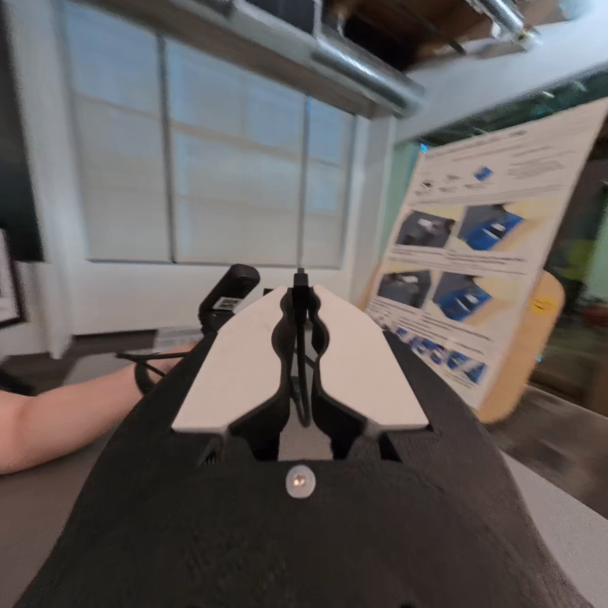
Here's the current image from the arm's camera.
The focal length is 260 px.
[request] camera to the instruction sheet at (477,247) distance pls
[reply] Somewhere near 42 centimetres.
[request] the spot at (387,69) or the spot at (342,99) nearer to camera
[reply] The spot at (387,69) is closer.
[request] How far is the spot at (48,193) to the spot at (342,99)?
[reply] 325 centimetres or so.
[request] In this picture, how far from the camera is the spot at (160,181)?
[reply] Estimated at 256 centimetres.
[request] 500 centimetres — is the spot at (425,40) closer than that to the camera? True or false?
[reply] True
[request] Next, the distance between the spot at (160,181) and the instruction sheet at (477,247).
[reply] Roughly 298 centimetres.
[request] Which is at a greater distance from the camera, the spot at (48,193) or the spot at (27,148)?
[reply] That would be the spot at (48,193).
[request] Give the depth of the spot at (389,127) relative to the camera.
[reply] 320 centimetres.
